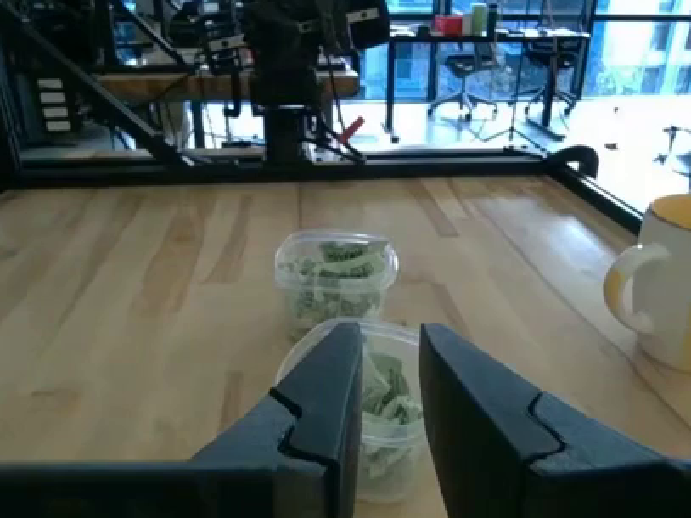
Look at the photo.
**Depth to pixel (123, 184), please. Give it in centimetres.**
72.3

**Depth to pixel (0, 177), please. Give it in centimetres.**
69.6

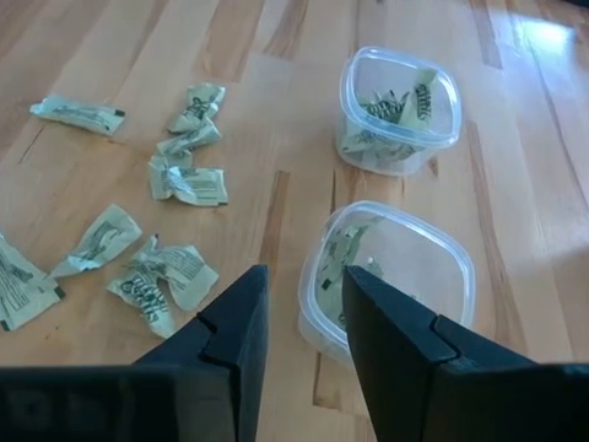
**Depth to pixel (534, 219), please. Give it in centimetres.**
33.4

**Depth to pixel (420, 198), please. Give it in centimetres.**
31.6

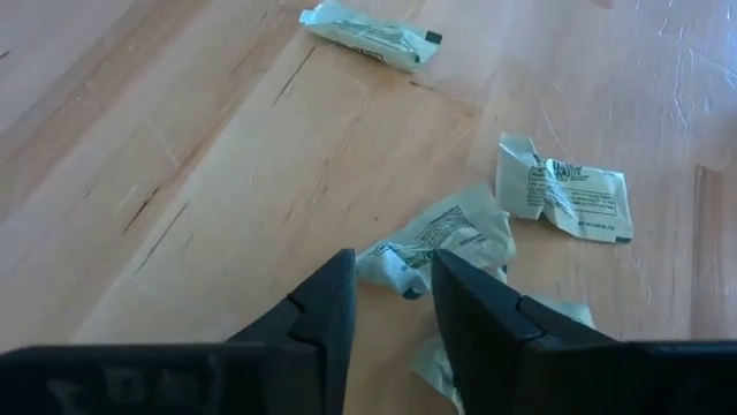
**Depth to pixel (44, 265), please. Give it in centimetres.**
11.9

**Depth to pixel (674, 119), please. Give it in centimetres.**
16.1

